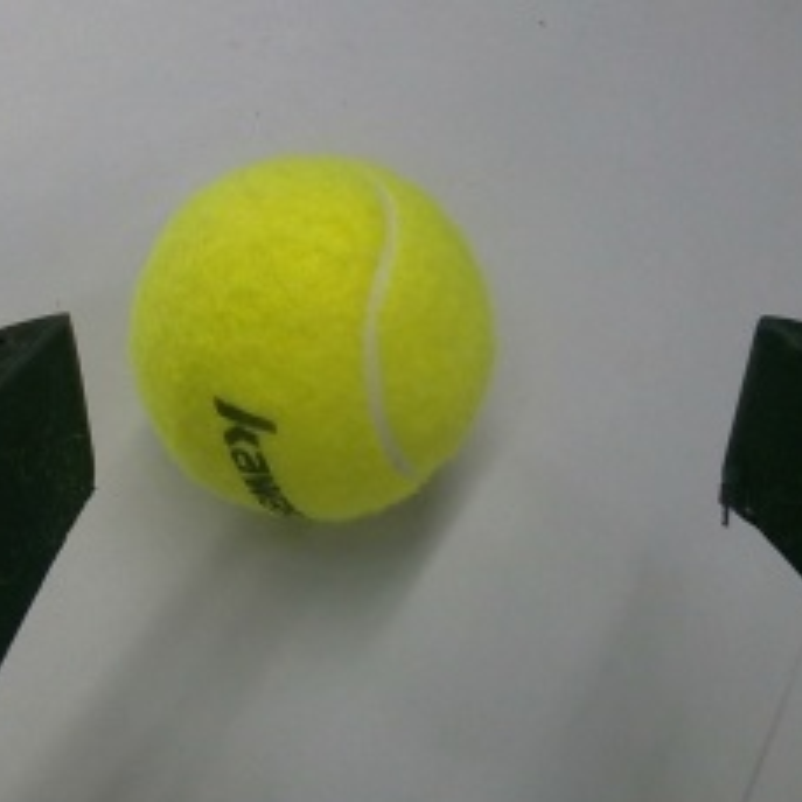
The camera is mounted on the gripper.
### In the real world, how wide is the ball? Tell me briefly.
Something like 2.4 in.

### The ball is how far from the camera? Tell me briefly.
Roughly 4.3 in from the viewpoint.

